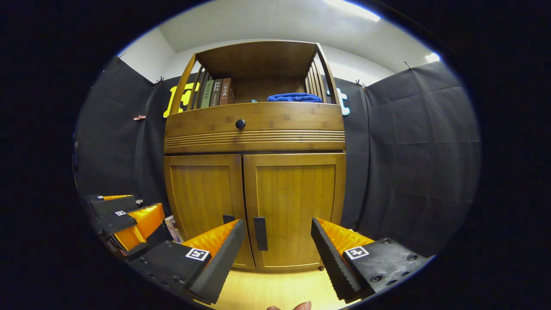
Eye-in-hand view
Can you tell how far pixel (237, 216) is from the camera?
a. 3.0 inches
b. 8.3 inches
c. 13.6 inches
d. 5.0 inches
c
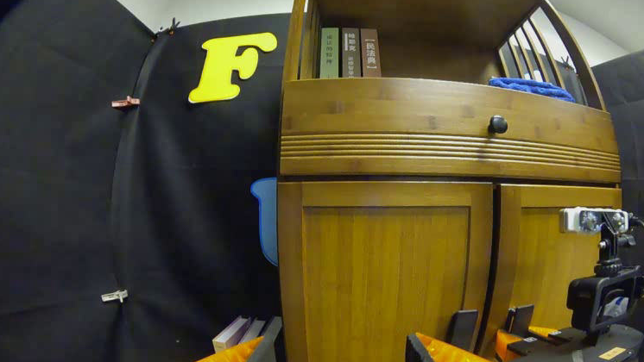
Can you tell how far pixel (140, 90) is from the camera?
a. 75.1 inches
b. 49.3 inches
c. 32.3 inches
c
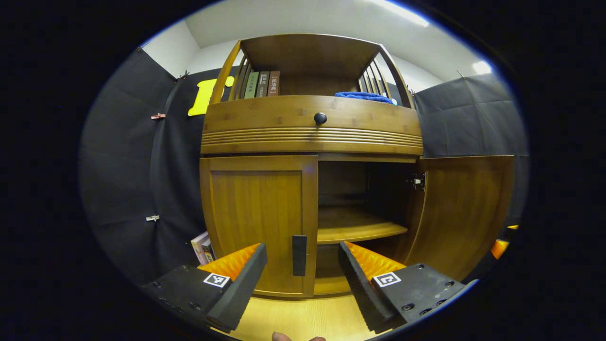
Can you tell how far pixel (326, 127) is from the camera?
a. 7.7 inches
b. 12.3 inches
c. 19.5 inches
b
